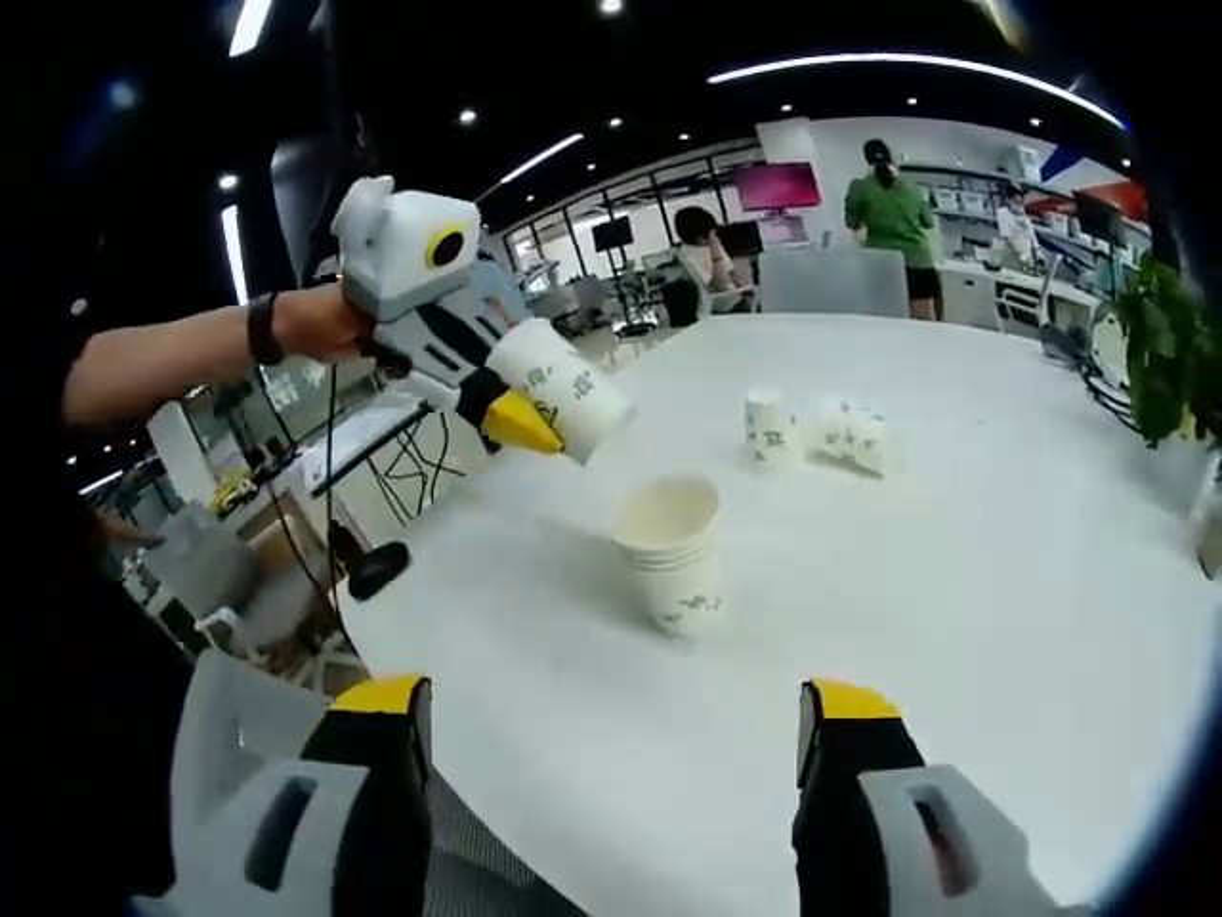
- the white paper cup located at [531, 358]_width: 4.0 centimeters.
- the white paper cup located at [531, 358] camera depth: 22.2 centimeters.
